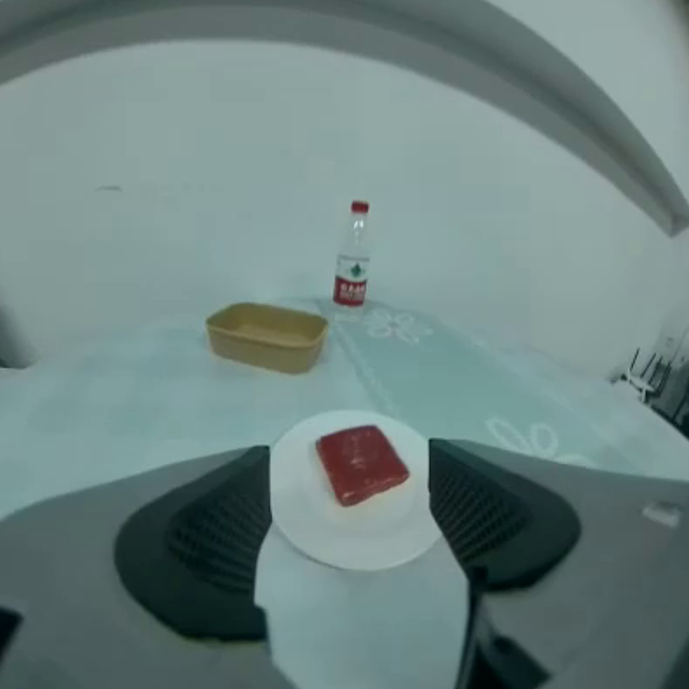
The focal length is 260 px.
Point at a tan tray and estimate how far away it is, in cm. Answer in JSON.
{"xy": [274, 351], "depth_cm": 34.0}
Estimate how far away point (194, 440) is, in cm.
22.6
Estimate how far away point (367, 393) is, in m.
0.333
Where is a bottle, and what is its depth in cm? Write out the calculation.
Pixel: (353, 267)
Edge pixels: (348, 303), (360, 201)
Size in the image = √((360 − 348)² + (303 − 201)²) = 103 px
Physical size ≈ 19.9 cm
Depth = focal length × physical size / size in the image = 260 × 19.9 / 103 = 50.2 cm
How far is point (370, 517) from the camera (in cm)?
17.6
